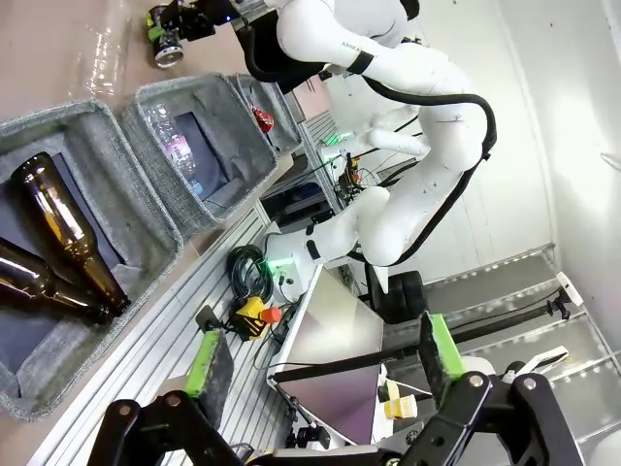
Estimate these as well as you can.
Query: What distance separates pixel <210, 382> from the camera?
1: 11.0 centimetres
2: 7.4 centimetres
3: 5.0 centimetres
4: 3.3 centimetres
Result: 1
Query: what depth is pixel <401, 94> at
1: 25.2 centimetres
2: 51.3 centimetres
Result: 2
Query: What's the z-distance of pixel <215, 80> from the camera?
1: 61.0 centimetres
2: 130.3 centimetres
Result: 1
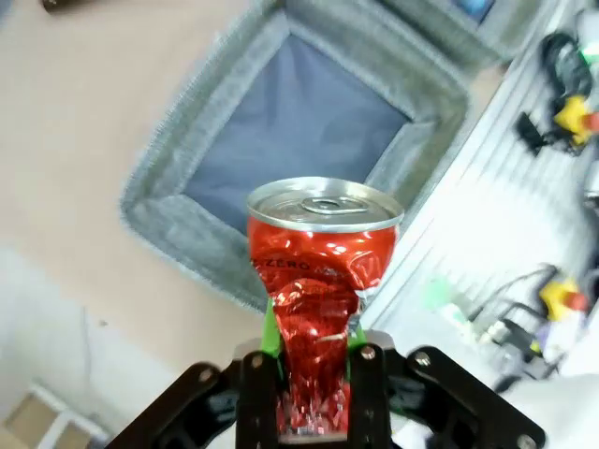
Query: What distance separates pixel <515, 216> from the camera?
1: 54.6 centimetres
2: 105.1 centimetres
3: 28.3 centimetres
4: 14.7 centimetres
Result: 1
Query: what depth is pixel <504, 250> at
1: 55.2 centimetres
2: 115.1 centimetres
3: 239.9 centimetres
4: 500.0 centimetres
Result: 1
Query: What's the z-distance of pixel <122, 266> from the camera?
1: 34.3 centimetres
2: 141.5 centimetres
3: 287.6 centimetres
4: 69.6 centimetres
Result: 1
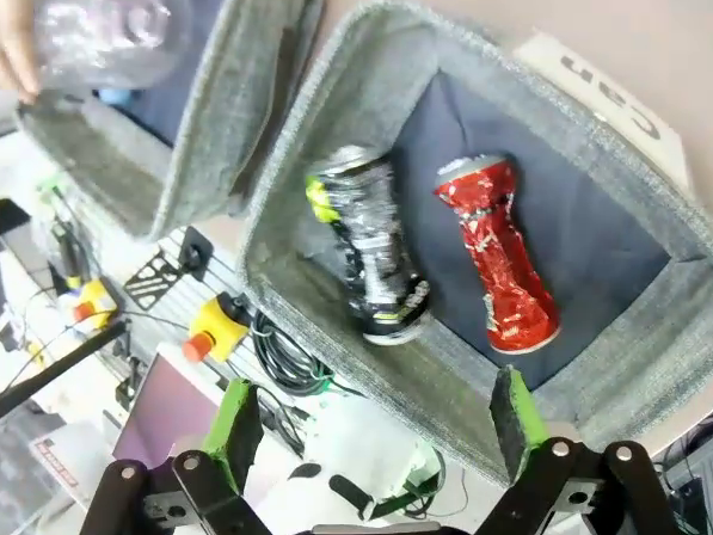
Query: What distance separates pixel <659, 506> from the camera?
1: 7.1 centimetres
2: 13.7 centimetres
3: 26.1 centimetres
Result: 1
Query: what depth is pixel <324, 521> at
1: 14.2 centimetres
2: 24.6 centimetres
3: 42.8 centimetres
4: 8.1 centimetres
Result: 3
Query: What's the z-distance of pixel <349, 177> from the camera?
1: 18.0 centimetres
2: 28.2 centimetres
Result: 2
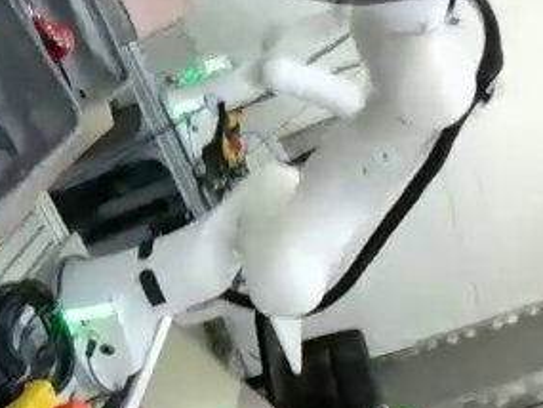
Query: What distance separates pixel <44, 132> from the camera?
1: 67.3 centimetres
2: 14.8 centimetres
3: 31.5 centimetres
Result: 1
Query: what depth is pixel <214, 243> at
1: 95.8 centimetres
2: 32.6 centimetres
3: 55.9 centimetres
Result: 1
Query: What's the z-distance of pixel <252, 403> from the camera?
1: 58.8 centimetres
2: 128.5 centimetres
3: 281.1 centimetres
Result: 2
